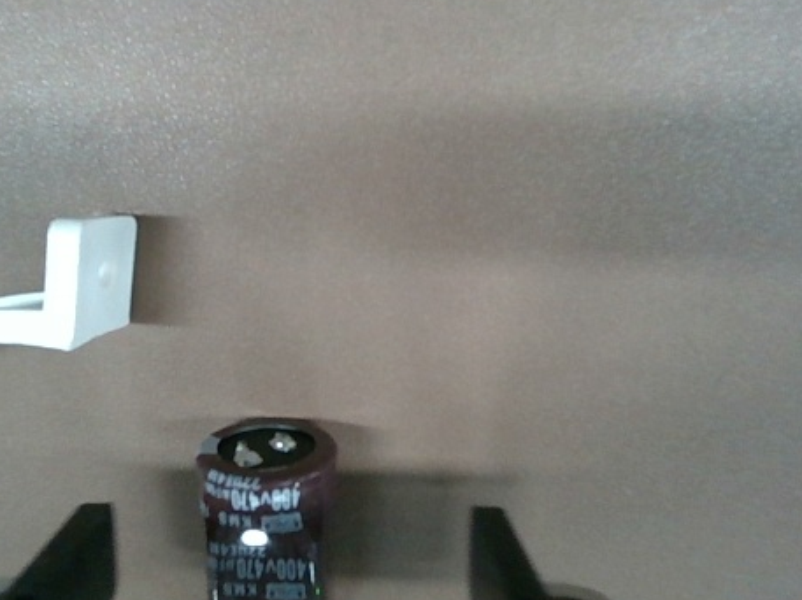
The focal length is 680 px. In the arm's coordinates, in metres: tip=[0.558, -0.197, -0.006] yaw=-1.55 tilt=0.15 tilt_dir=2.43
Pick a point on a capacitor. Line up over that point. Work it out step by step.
Capacitor: pixel (271, 551)
Spot straight below the gripper: (291, 550)
Gap right in the picture ≈ 0.001 m
Gap up in the picture ≈ 0.017 m
Picture right, in the arm's axes = (cos(yaw), sin(yaw)) = (cos(-1.55), sin(-1.55)) = (0.021, -1.000)
Picture up, in the arm's axes = (-sin(yaw), cos(yaw)) = (1.000, 0.021)
Move = gap right × picture right + gap up × picture up = 0.001 × (0.021, -1.000) + 0.017 × (1.000, 0.021) = (0.017, -0.001) m
Target = tip + move = (0.558, -0.197) + (0.017, -0.001) = (0.575, -0.198) m
Length of the move = √(0.017² + (-0.001)²) = 0.017 m
Lined up already (within 0.02 m)? 0.017 < 0.02, so yes
